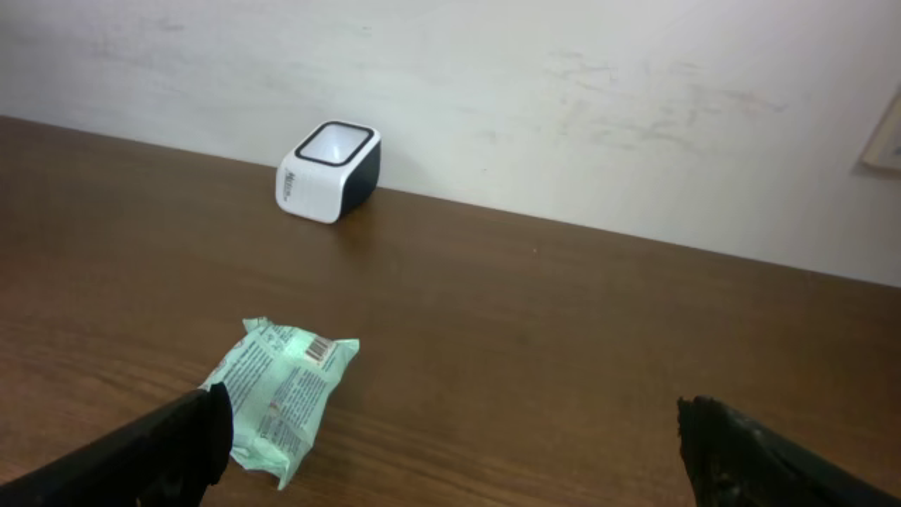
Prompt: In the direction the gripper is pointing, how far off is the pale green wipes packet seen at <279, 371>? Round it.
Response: 15 centimeters

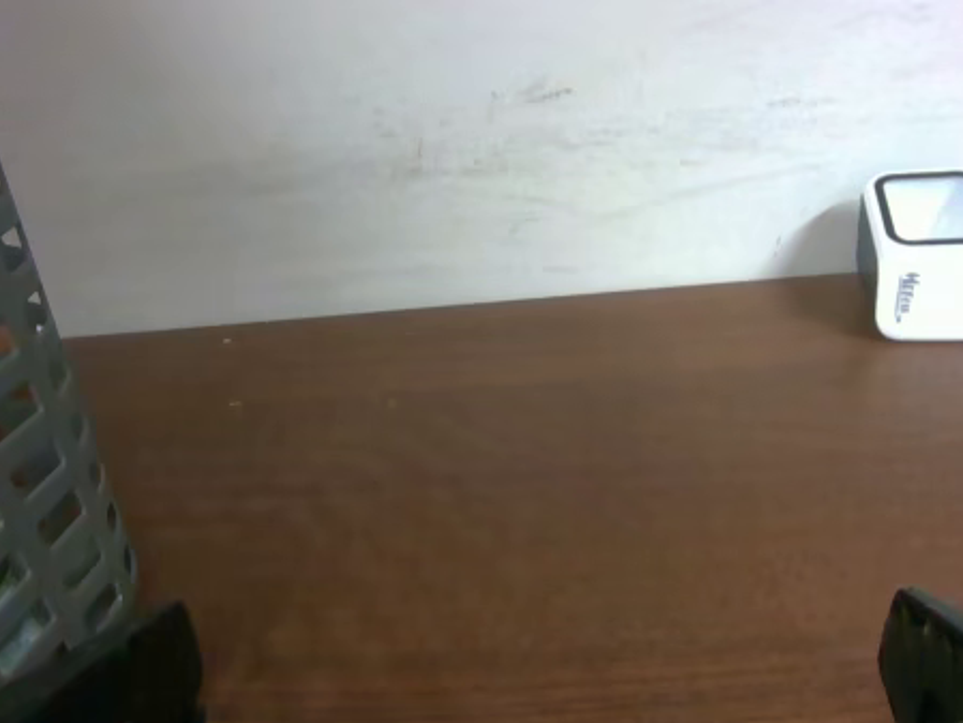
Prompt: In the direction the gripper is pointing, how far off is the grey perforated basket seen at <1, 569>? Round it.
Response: 12 centimeters

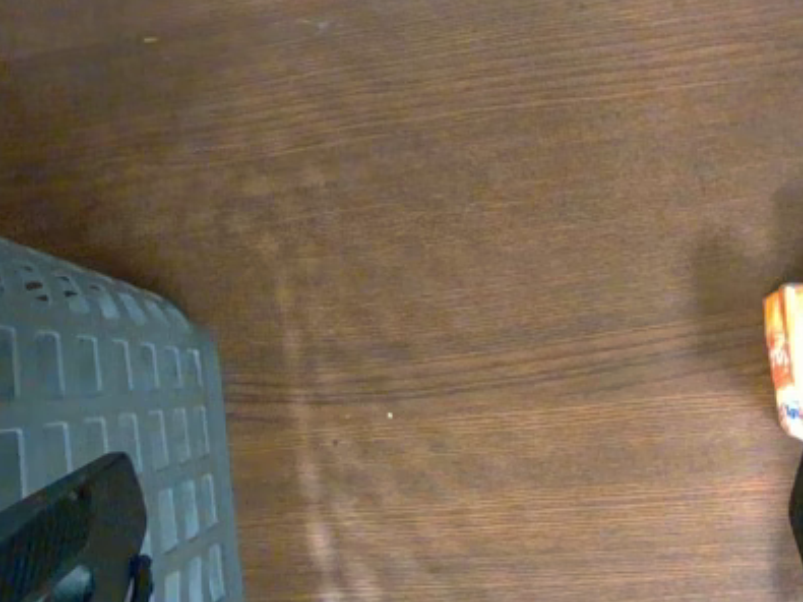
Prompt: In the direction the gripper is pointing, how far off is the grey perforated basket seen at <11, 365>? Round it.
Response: 11 centimeters

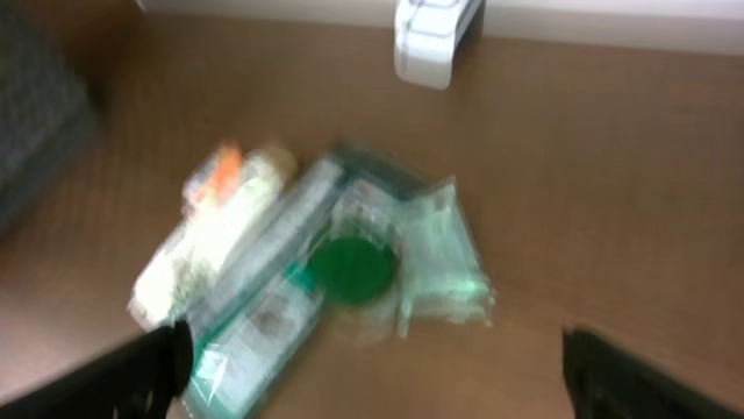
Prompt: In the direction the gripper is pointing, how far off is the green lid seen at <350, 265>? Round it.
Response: 16 centimeters

